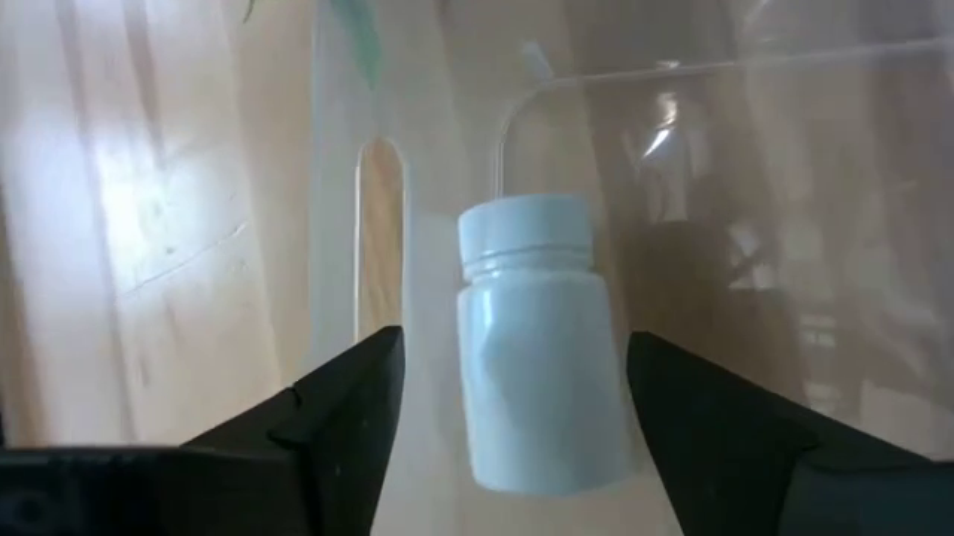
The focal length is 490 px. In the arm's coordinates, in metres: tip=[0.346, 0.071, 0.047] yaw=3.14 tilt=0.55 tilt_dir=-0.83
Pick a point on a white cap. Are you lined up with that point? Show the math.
White cap: at (512, 224)
Where the gripper would land: (530, 353)
Offset right in the picture ≈ -0.006 m
Offset up in the picture ≈ 0.031 m
Picture right, in the arm's axes = (cos(yaw), sin(yaw)) = (cos(3.14), sin(3.14)) = (-1.000, 0.002)
Picture up, in the arm's axes = (-sin(yaw), cos(yaw)) = (-0.002, -1.000)
Move = offset right · picture right + offset up · picture up = -0.006 · (-1.000, 0.002) + 0.031 · (-0.002, -1.000) = (0.006, -0.031) m
New position = tip + move = (0.346, 0.071) + (0.006, -0.031) = (0.352, 0.040) m
Distance to move = √(0.006² + (-0.031)²) = 0.032 m
Lined up (within 0.02 m)? 0.032 ≥ 0.02, so no
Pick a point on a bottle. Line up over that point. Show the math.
Bottle: at (547, 407)
Where the gripper would land: (530, 353)
Offset right in the picture ≈ 0.003 m
Offset up in the picture ≈ -0.013 m
Picture right, in the arm's axes = (cos(yaw), sin(yaw)) = (cos(3.14), sin(3.14)) = (-1.000, 0.002)
Picture up, in the arm's axes = (-sin(yaw), cos(yaw)) = (-0.002, -1.000)
Move = offset right · picture right + offset up · picture up = 0.003 · (-1.000, 0.002) + (-0.013) · (-0.002, -1.000) = (-0.003, 0.013) m
New position = tip + move = (0.346, 0.071) + (-0.003, 0.013) = (0.343, 0.084) m
Distance to move = √((-0.003)² + 0.013²) = 0.013 m
Already lined up (within 0.02 m)? 0.013 < 0.02, so yes
